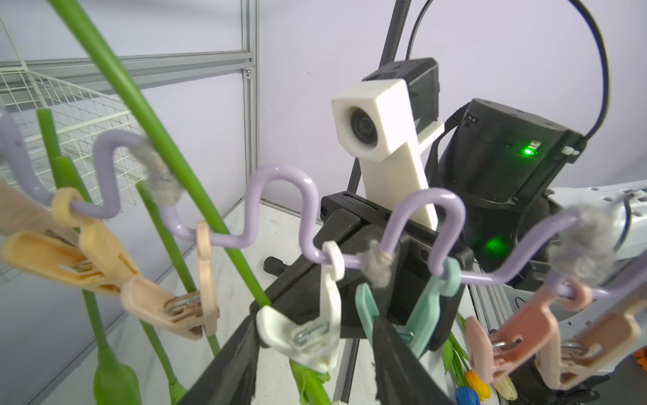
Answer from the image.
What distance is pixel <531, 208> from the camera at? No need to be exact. The camera is 18 centimetres from pixel <531, 208>.
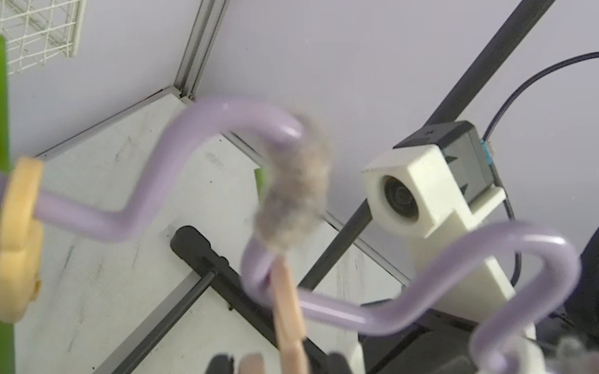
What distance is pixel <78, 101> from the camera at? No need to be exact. The camera is 57 centimetres from pixel <78, 101>.
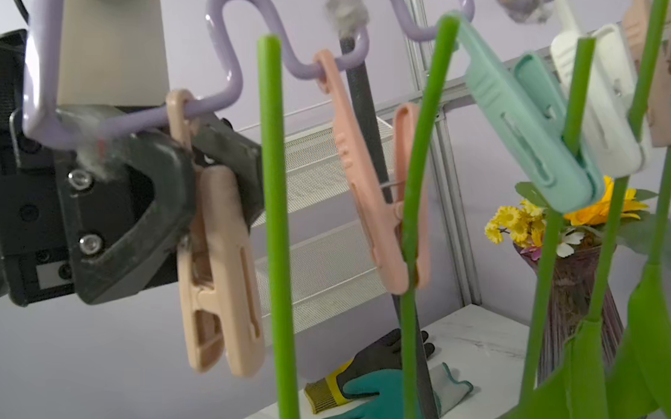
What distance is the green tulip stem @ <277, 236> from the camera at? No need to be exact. The camera is 9 centimetres from the green tulip stem @ <277, 236>.
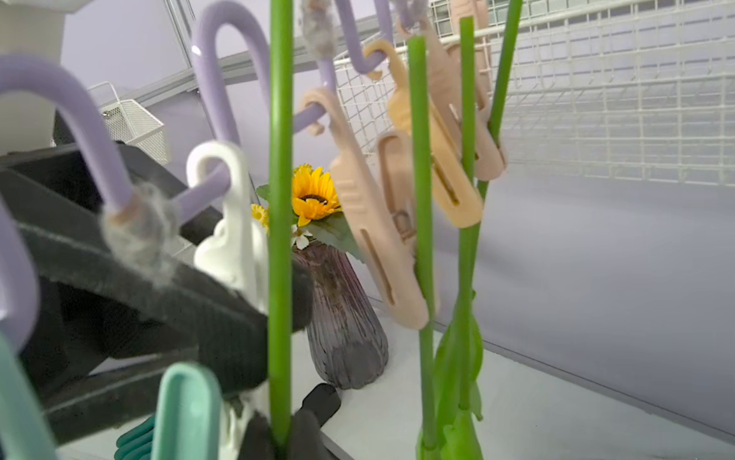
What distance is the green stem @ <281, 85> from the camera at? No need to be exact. The camera is 7 centimetres from the green stem @ <281, 85>.
